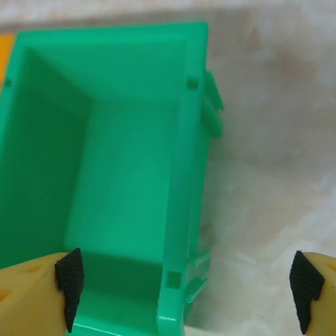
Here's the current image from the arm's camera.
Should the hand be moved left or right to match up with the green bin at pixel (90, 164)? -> To line up with the green bin at pixel (90, 164), the gripper must shift left.
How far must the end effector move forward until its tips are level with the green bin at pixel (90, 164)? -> Depth-wise, along the approach, the green bin at pixel (90, 164) lies in front of the fingers by 0.139 meters.
